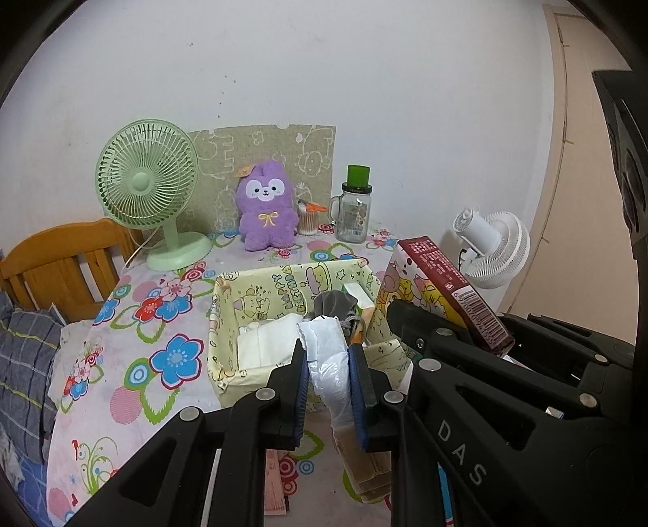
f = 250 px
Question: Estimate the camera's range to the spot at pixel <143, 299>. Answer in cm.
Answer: 38.3

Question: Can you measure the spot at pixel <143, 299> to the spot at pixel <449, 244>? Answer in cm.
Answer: 99.4

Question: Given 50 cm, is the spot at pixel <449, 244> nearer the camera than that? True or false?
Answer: False

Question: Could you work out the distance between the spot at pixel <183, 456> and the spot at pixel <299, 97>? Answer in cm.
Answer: 68.4

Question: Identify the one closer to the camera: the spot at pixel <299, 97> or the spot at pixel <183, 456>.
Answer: spot at pixel <183, 456>

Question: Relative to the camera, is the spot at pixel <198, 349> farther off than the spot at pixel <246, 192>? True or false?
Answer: False

